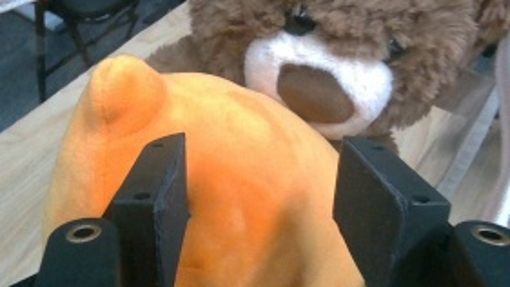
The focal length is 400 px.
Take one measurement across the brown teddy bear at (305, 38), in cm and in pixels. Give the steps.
Real size ≈ 13.4 cm
Opposite edges: (193, 38), (500, 38)
Apparent size = 500 - 193 = 307 px
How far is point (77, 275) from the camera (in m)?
0.06
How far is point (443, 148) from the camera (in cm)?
37.7
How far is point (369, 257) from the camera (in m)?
0.09
